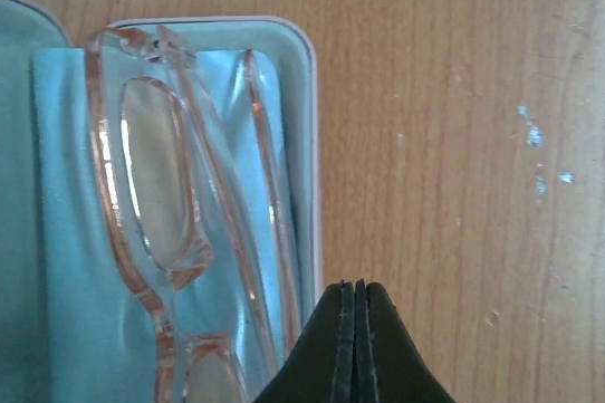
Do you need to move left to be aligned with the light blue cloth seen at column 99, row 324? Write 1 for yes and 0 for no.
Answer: 1
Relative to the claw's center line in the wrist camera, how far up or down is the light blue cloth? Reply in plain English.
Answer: Should be 23mm down.
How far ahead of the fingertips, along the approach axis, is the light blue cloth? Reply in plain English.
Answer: Still 17mm.
